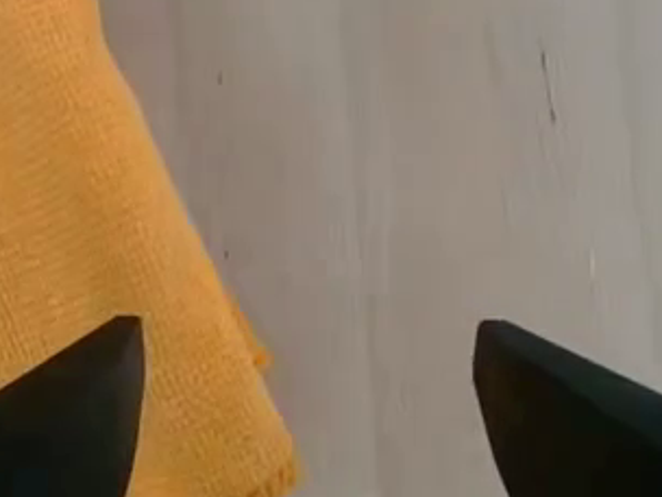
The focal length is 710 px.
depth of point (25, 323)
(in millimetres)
135 mm
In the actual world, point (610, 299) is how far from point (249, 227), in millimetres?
113 mm
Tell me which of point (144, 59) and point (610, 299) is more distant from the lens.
Point (610, 299)
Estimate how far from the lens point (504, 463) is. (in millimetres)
101 mm
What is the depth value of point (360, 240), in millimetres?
196 mm
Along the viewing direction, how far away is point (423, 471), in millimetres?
196 mm
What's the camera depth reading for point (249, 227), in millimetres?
185 mm
